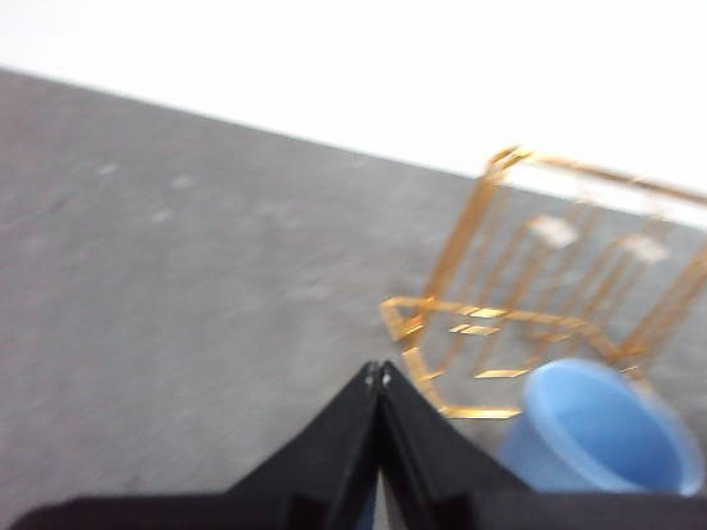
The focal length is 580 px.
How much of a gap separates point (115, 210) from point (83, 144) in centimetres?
11.6

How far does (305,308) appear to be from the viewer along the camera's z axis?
456mm

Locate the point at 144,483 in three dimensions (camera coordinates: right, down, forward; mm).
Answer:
(-102, 108, 294)

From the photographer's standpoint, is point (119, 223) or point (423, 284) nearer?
point (119, 223)

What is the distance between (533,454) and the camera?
0.871 feet

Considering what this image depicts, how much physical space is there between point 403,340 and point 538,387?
7.10 inches

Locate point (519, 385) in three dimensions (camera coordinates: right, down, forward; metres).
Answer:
(0.133, 0.097, 0.464)

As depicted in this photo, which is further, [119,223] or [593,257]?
[593,257]

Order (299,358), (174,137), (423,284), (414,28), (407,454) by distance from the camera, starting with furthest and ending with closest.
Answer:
(414,28), (174,137), (423,284), (299,358), (407,454)

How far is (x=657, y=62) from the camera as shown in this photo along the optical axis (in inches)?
31.66

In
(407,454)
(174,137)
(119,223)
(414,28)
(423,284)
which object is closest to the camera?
(407,454)

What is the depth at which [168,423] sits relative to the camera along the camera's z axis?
327mm

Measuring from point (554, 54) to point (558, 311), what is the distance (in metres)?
0.378

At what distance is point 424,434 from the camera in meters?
0.095

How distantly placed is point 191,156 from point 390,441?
22.08 inches

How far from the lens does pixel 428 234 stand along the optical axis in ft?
2.105

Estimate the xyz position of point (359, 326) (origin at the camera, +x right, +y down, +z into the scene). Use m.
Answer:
(0.005, 0.048, 0.459)

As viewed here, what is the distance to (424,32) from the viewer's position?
717mm

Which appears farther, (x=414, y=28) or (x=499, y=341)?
(x=414, y=28)

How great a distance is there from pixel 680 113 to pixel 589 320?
0.464 m

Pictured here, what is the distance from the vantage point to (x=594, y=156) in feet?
2.880

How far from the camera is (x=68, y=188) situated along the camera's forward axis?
1.609ft

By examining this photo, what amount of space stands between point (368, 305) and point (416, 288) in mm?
67
